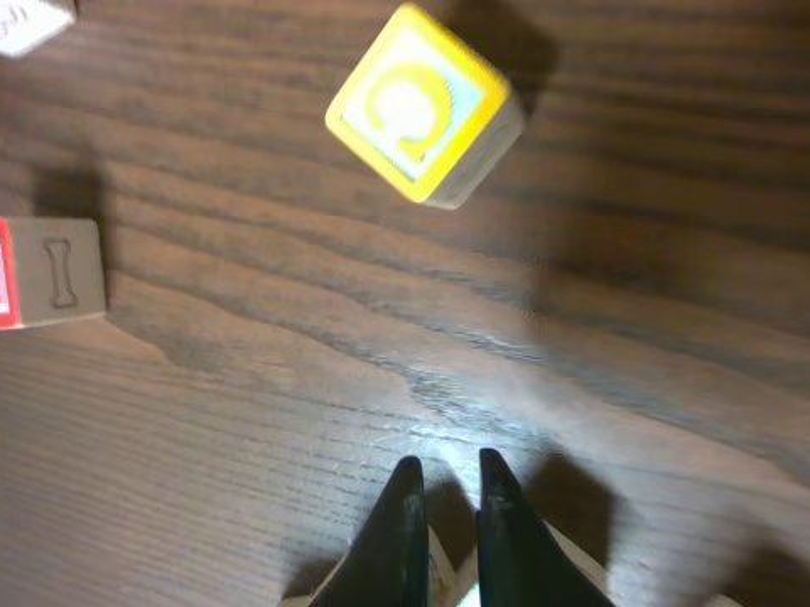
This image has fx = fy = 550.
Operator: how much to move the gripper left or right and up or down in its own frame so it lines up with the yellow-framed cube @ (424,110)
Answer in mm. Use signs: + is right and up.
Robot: -2, 60
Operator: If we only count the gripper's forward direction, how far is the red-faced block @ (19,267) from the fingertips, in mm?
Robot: 65
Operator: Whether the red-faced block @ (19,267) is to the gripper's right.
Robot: no
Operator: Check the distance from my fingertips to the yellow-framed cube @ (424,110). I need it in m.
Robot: 0.075
